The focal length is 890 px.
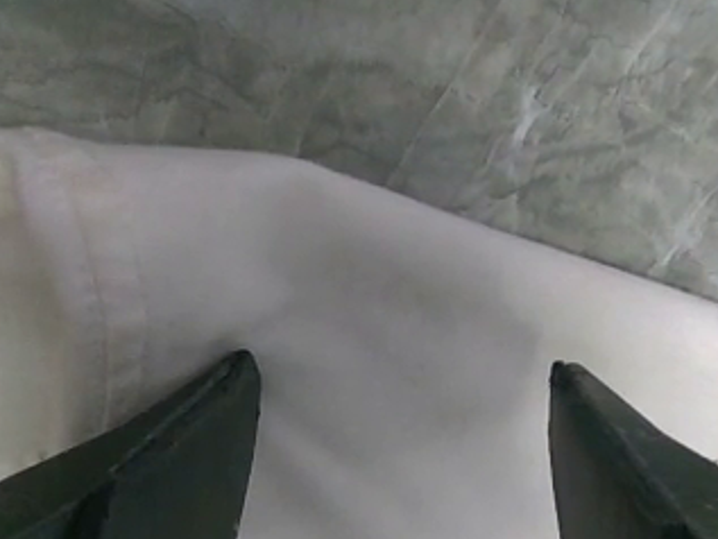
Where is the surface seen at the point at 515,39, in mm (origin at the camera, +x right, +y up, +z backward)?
(27, 40, -153)

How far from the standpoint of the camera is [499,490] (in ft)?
0.59

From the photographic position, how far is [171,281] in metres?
0.14

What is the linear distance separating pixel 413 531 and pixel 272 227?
71mm

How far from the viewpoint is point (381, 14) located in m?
0.14

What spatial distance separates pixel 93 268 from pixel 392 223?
0.05m

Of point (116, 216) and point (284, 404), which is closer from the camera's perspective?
point (116, 216)

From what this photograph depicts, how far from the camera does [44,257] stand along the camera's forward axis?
132 millimetres

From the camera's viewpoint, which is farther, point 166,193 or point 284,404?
point 284,404

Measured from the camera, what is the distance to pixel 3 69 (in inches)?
5.11

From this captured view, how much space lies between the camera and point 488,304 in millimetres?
163

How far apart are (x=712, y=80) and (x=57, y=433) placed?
0.442ft

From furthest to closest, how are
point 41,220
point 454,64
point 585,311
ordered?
1. point 585,311
2. point 454,64
3. point 41,220

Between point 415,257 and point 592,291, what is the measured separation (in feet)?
0.14

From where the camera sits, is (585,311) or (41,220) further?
(585,311)

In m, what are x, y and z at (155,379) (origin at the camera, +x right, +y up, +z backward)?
(-0.032, -0.018, -0.145)

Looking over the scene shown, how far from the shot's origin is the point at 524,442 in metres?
0.18

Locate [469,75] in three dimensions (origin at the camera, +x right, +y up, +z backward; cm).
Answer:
(1.9, 3.3, -15.2)

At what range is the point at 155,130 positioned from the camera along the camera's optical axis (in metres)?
0.14

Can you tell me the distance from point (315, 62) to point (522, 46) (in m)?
0.04

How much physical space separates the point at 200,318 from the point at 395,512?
5.8 cm

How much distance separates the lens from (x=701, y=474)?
9.3 cm

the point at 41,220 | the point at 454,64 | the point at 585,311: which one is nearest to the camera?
the point at 41,220
